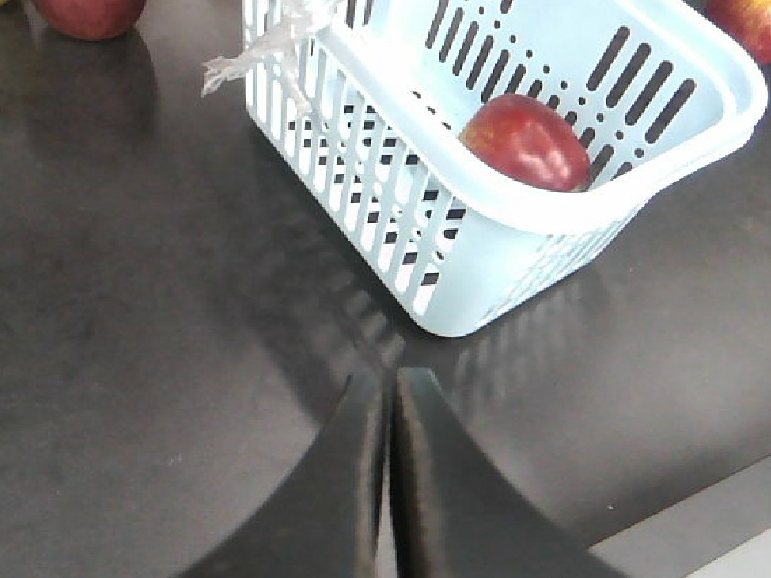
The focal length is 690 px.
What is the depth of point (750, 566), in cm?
33.1
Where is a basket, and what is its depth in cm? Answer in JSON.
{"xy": [448, 23], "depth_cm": 49.4}
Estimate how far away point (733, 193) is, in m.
0.523
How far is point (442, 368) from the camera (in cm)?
38.0
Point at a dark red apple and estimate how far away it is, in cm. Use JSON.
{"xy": [512, 133], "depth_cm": 40.3}
